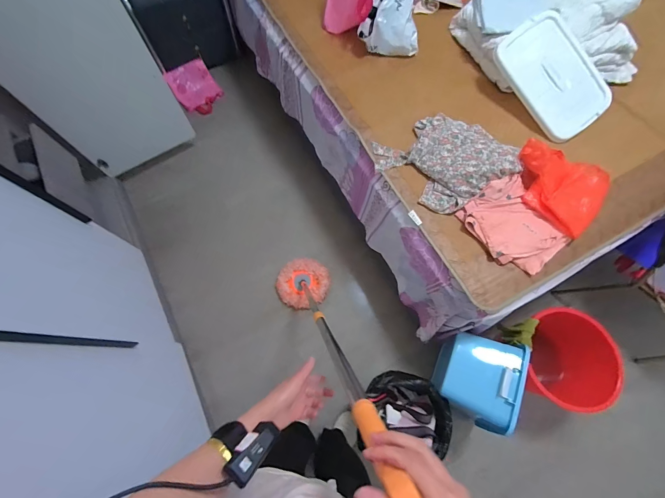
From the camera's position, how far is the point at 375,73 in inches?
43.40

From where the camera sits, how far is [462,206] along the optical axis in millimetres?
899

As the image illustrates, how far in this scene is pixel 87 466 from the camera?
74.5 cm

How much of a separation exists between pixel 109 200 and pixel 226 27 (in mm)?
988

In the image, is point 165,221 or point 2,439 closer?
point 2,439

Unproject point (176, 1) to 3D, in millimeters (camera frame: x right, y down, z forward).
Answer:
(-676, -1077, 1313)

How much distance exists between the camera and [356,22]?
107.0 cm

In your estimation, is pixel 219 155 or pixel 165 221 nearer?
pixel 165 221

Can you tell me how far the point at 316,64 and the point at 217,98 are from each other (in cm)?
76.9

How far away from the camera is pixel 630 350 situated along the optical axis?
1.306 metres

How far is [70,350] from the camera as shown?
2.187 feet

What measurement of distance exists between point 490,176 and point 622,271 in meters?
0.816

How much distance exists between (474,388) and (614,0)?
51.10 inches

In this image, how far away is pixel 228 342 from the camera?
1362 mm

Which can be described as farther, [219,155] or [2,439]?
[219,155]

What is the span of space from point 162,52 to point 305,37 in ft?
2.467

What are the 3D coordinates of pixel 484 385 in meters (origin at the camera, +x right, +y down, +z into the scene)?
(0.458, 0.413, 0.912)

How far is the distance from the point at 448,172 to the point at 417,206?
133mm

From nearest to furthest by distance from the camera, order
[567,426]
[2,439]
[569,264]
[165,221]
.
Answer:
[2,439] < [569,264] < [567,426] < [165,221]

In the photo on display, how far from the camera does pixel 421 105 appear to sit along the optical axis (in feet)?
3.469

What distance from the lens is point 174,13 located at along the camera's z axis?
133.2 centimetres

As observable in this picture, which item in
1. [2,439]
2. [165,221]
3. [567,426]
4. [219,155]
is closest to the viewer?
[2,439]

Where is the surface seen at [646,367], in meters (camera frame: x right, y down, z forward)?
(1.307, 0.493, 1.257)
